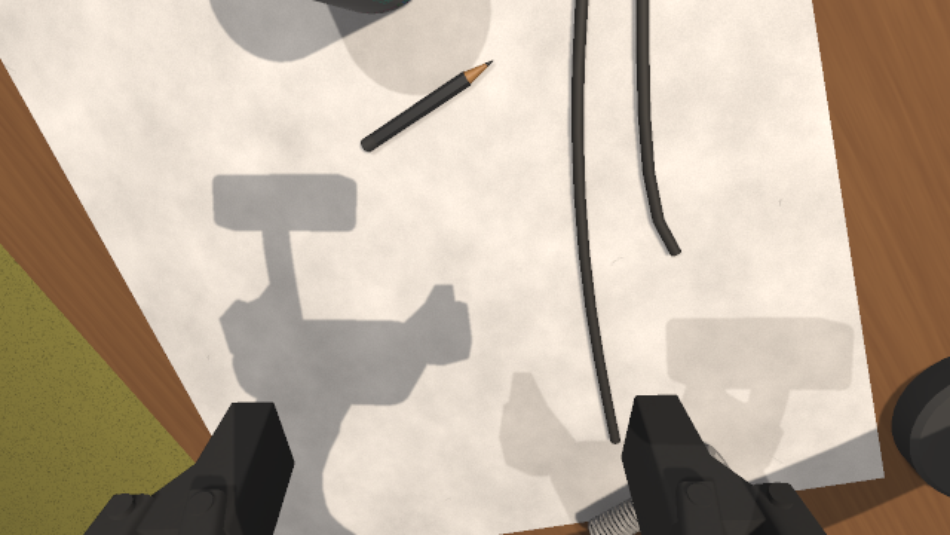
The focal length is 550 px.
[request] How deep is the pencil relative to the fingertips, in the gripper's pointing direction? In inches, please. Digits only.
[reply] 7.9
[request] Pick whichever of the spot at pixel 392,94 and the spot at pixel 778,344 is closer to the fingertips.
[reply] spot at pixel 392,94
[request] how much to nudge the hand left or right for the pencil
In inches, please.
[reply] left 0.9
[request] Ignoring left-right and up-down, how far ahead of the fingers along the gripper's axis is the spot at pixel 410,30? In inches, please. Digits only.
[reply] 8.7
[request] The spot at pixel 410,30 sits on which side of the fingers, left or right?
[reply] left
